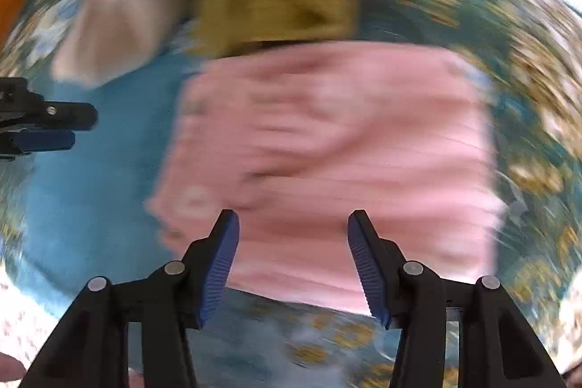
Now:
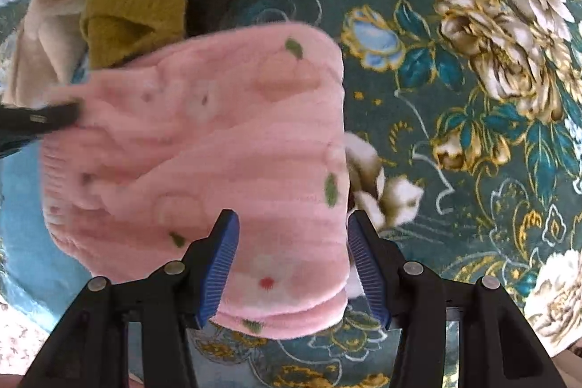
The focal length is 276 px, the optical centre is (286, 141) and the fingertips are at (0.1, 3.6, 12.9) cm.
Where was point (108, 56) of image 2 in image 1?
[269, 35]
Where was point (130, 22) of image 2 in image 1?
[303, 6]
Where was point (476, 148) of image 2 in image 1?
[540, 175]
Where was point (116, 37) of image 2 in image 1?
[286, 18]
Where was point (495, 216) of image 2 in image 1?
[548, 230]
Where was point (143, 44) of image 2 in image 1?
[318, 33]
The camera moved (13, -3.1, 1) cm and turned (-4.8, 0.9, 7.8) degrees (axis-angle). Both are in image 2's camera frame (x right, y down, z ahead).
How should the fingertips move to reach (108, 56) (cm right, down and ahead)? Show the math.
In image 1: (269, 35)
Lens distortion: too large to triangulate
Estimated depth ≈ 20.4 cm
Right of the camera ≈ -16.2 cm
Down from the camera ≈ -7.8 cm
Offset = (right, down, depth) - fingertips = (-16.2, -7.8, 20.4) - (0.1, 3.6, 12.9) = (-16.3, -11.4, 7.5) cm
Between the fingers? no
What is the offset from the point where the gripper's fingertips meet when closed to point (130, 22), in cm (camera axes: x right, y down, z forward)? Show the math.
In image 1: (303, 6)
Lens distortion: too large to triangulate
Estimated depth ≈ 20.6 cm
Right of the camera ≈ -14.3 cm
Down from the camera ≈ -10.9 cm
Offset = (right, down, depth) - fingertips = (-14.3, -10.9, 20.6) - (0.1, 3.6, 12.9) = (-14.4, -14.5, 7.7) cm
Between the fingers? no
